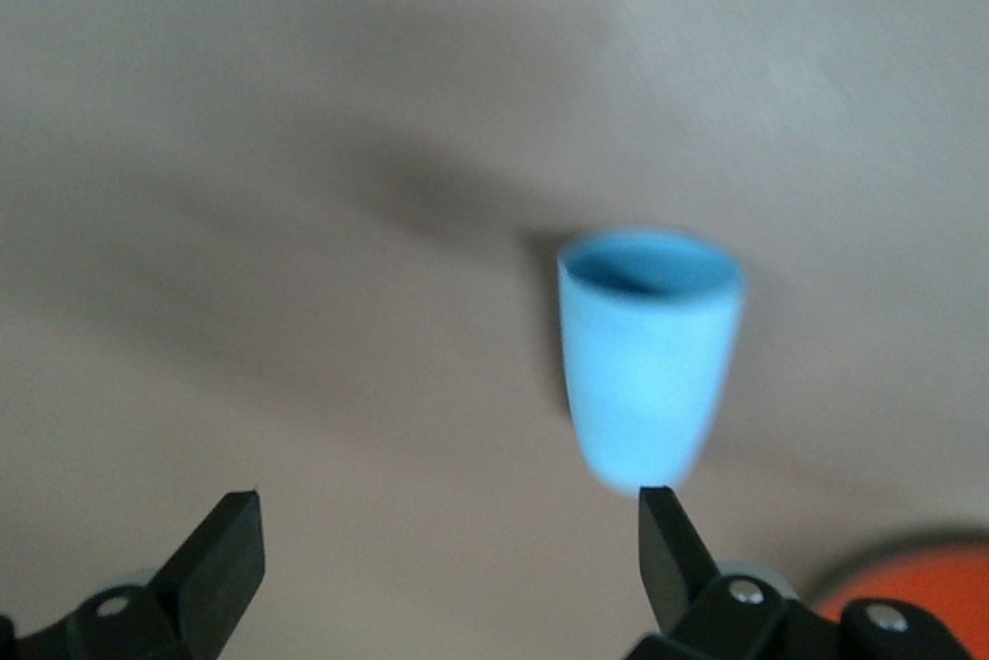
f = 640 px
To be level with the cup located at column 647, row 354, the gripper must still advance 124 millimetres.
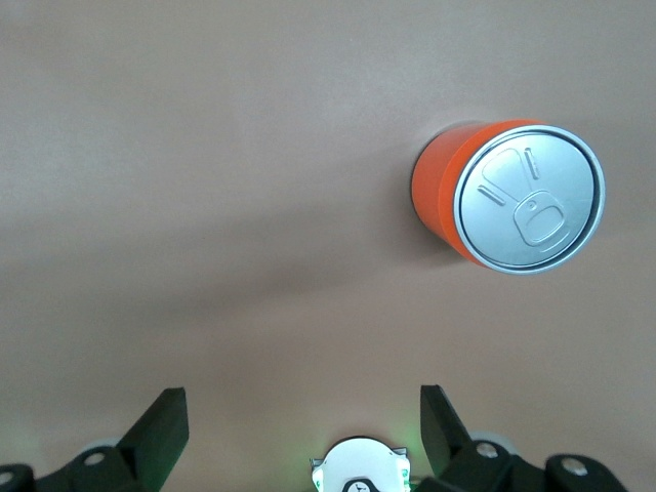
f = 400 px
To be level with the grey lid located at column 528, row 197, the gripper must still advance 272 millimetres.
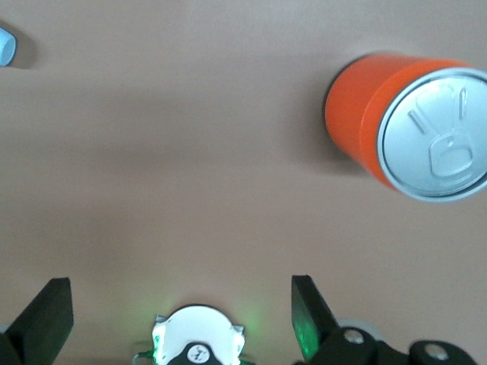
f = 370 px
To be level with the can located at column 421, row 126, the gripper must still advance 276 millimetres.
